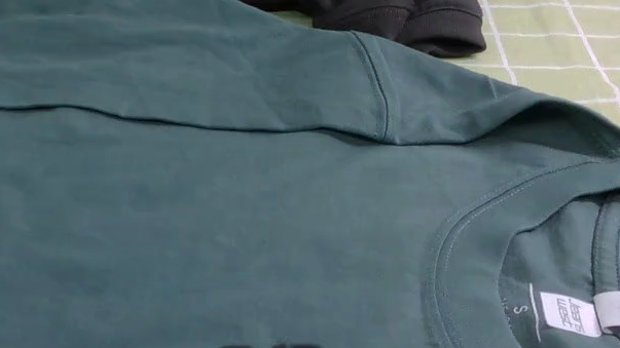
collar position in the image: (548, 321)
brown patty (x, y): brown patty not found
